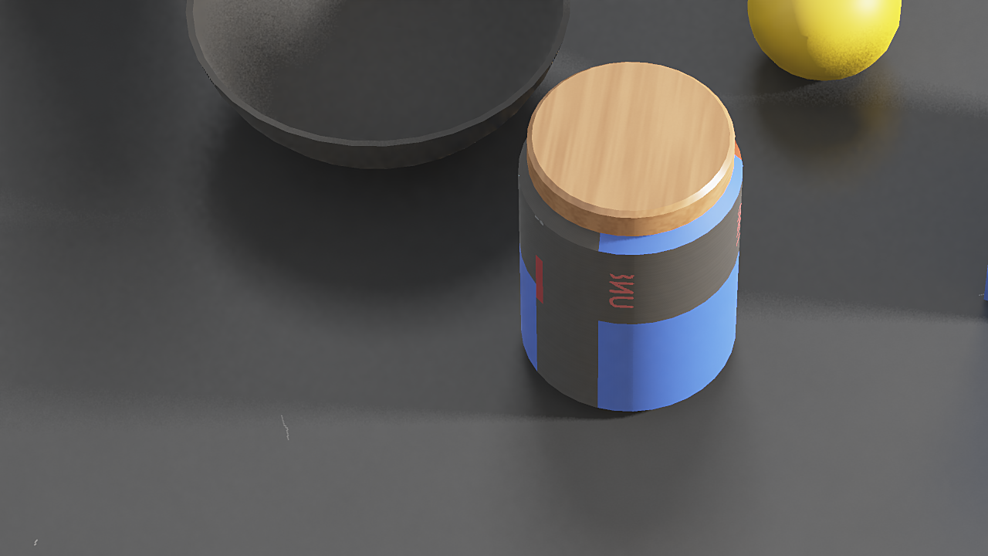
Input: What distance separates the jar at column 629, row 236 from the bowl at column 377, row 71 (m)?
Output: 0.24 m
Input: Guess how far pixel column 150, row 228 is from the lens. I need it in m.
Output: 1.77 m
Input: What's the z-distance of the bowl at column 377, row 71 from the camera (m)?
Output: 1.82 m
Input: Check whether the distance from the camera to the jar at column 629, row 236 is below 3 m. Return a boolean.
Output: true
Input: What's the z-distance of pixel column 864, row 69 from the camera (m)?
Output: 1.82 m
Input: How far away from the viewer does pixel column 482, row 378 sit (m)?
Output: 1.71 m
